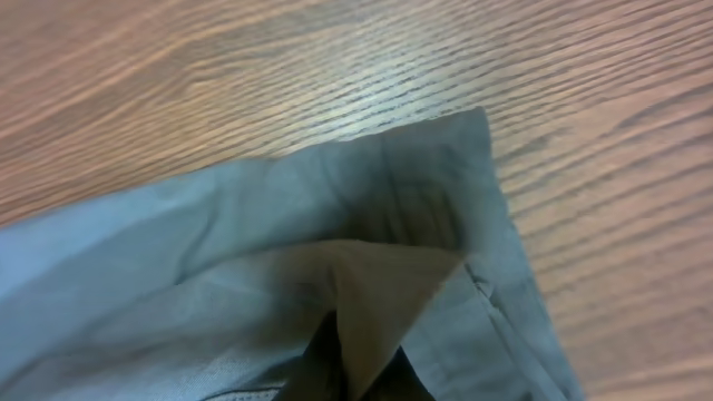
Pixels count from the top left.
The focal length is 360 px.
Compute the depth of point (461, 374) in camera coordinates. ~6.7 in
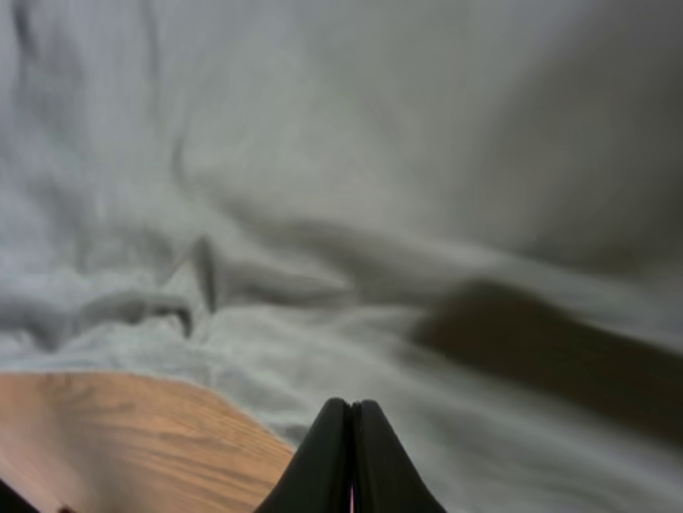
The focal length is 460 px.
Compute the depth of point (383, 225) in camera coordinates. ~5.4 in
